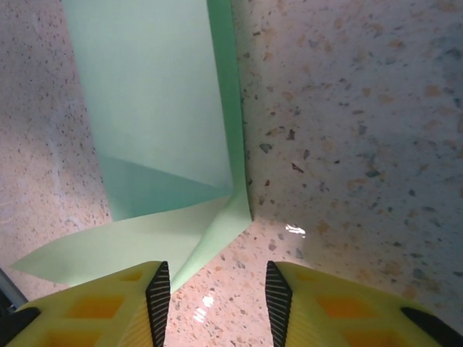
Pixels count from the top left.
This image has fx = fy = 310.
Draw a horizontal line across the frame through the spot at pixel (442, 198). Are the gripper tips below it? Yes.
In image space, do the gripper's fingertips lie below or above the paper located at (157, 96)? In the photo, the gripper's fingertips are below the paper located at (157, 96).
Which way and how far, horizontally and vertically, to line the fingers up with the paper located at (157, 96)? Approximately 24 millimetres left and 41 millimetres up.
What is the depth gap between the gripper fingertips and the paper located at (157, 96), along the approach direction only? 56 millimetres.
